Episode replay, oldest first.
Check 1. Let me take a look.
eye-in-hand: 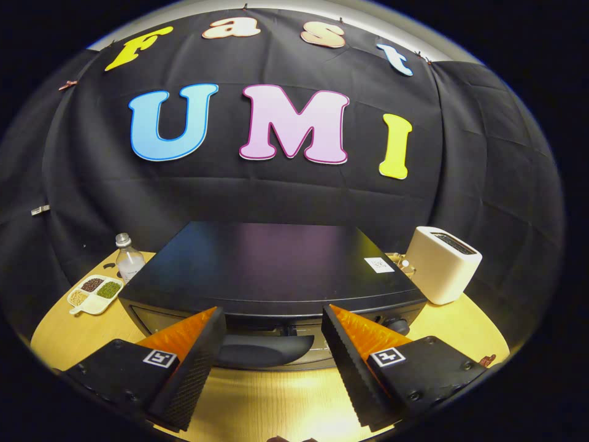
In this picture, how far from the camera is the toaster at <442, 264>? 380 mm.
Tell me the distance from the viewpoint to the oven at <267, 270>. 207 mm.
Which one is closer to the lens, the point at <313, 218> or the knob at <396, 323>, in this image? The knob at <396, 323>.
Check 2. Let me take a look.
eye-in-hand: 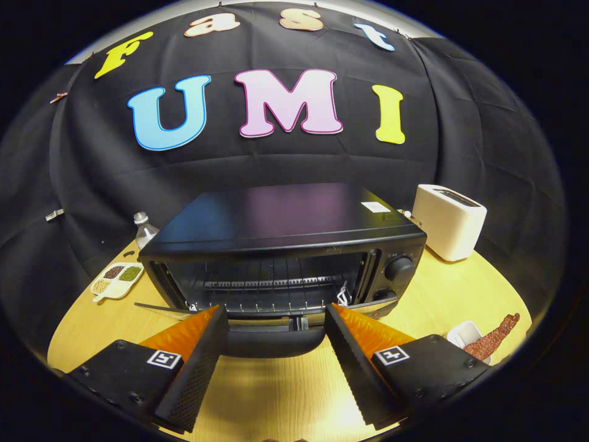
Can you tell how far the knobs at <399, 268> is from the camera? 197 mm.
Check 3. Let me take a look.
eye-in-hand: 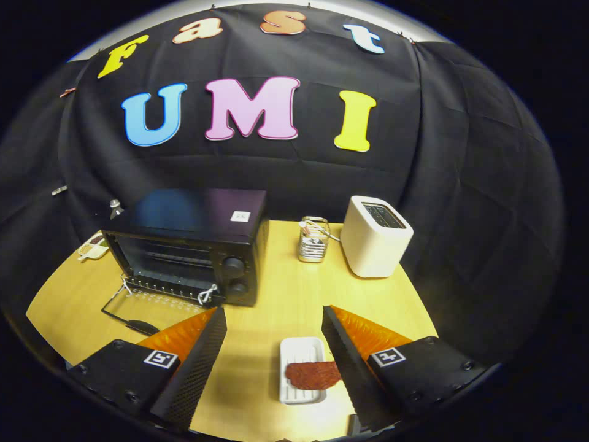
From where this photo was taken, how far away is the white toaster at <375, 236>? 413 mm.
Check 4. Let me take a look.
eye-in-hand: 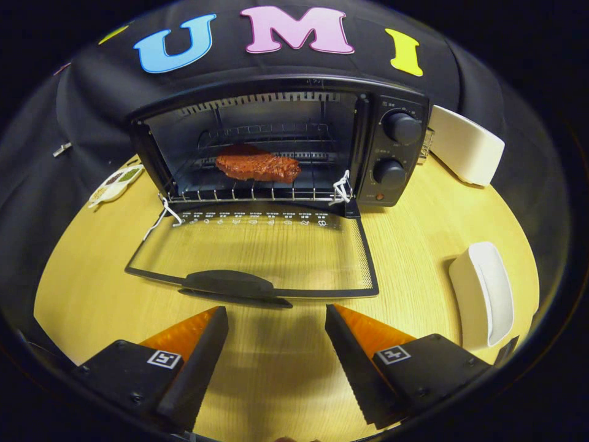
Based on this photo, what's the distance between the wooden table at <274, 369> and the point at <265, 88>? 279 mm.
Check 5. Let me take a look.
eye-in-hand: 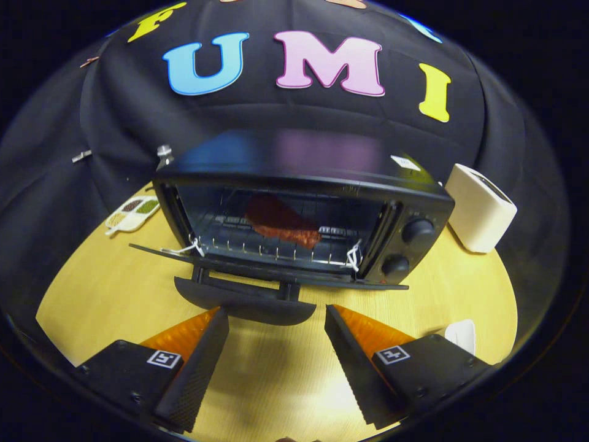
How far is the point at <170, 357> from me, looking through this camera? 56 mm.
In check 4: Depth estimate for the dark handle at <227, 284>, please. 160 mm.
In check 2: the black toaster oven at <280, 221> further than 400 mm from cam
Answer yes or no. No.
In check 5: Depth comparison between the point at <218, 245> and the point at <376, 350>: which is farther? The point at <218, 245>.
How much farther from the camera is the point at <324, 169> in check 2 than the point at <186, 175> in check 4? 422 mm.
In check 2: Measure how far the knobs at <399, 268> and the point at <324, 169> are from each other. 567 mm.
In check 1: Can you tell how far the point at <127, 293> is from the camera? 131 mm.
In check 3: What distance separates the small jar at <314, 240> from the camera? 526 mm.
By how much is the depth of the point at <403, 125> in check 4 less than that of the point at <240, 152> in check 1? 423 mm.
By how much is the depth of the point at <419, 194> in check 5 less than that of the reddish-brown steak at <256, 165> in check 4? 60 mm.
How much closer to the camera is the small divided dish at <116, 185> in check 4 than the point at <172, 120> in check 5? 195 mm.
